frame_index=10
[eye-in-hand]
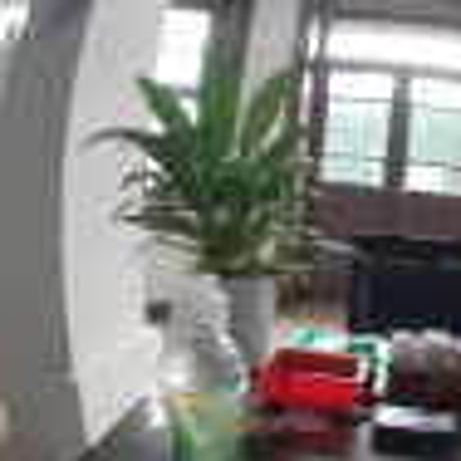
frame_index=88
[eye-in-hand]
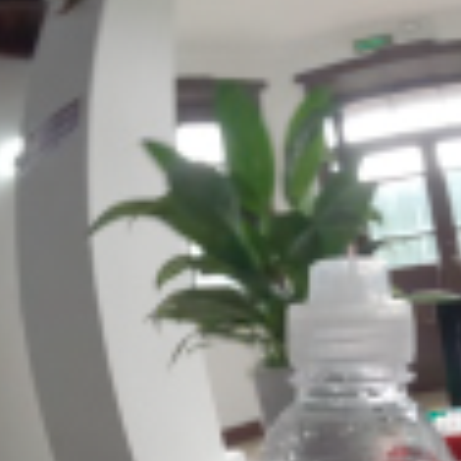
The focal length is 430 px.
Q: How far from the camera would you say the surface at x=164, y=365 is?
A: 1.40 meters
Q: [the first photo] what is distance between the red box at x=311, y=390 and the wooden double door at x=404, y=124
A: 3.51 meters
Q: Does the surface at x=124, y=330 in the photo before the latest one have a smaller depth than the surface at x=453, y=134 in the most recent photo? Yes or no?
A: Yes
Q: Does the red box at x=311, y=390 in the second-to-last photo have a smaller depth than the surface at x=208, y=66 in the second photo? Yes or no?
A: Yes
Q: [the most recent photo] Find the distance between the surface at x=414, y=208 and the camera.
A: 3.51 meters
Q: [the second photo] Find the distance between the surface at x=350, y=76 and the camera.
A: 3.56 meters
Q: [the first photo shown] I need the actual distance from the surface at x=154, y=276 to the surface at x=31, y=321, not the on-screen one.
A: 2.23 meters
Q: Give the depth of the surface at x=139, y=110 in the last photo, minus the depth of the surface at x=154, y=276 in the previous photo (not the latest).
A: -2.12 meters
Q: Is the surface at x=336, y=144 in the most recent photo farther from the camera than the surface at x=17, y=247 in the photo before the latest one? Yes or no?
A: Yes
